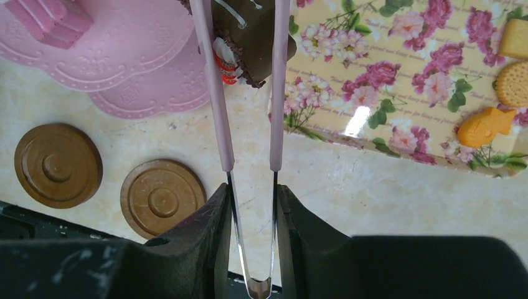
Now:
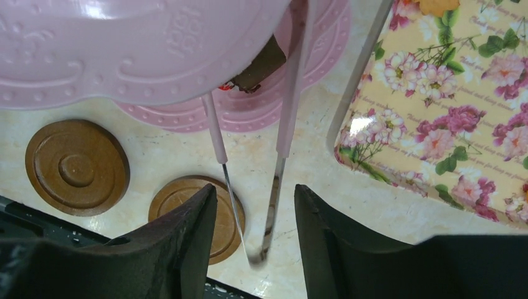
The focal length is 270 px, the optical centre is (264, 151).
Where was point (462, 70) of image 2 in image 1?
[369, 31]
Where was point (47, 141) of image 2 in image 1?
[31, 144]
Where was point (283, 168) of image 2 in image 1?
[231, 142]
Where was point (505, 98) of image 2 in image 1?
[414, 49]
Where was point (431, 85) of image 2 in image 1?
[346, 48]
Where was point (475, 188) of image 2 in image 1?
[410, 137]
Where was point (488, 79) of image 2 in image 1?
[394, 35]
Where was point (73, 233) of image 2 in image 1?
[60, 227]
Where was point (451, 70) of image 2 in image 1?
[360, 32]
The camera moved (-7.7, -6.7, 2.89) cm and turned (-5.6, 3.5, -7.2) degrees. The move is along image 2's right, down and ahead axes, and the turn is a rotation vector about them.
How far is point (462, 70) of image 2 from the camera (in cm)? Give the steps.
In image 1: (369, 31)
Lens distortion: small
Corrected for the turn = (369, 31) rotated by (5.6, -3.5, 7.2) degrees = (371, 15)
Parallax in x = 371 - 462 = -91 px
Pixels from centre = 371 - 264 = 107 px
Depth = (focal length * move right - pixels from centre * move ahead) / parallax = (270 * (-7.7) - 107 * 2.89) / (-91) = (-2079 - 309.23) / (-91) = -2388.23 / (-91) = 26.2 cm
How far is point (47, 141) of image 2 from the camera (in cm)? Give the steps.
In image 1: (31, 144)
Lens distortion: small
Corrected for the turn = (31, 144) rotated by (5.6, -3.5, 7.2) degrees = (2, 84)
Parallax in y = 84 - 141 = -57 px
Pixels from centre = 84 - 151 = -67 px
Depth = (focal length * move down - pixels from centre * move ahead) / parallax = (270 * (-6.7) - (-67) * 2.89) / (-57) = (-1809 - (-193.63)) / (-57) = -1615.37 / (-57) = 28.3 cm
